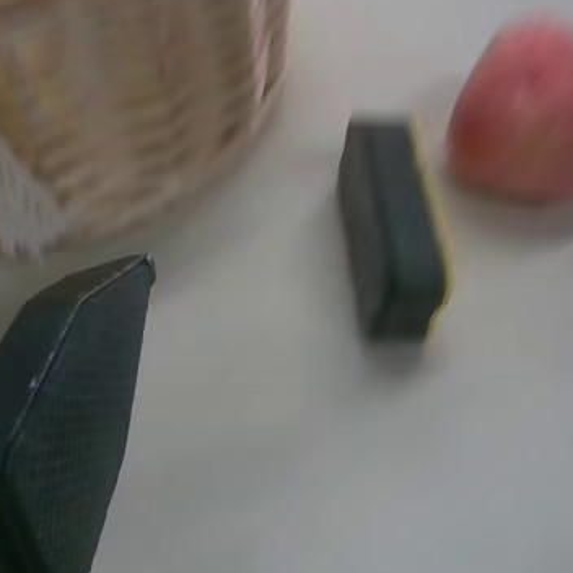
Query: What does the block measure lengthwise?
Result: I'd put the block at 2.9 in.
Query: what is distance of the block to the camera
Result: 7.4 in from the camera.
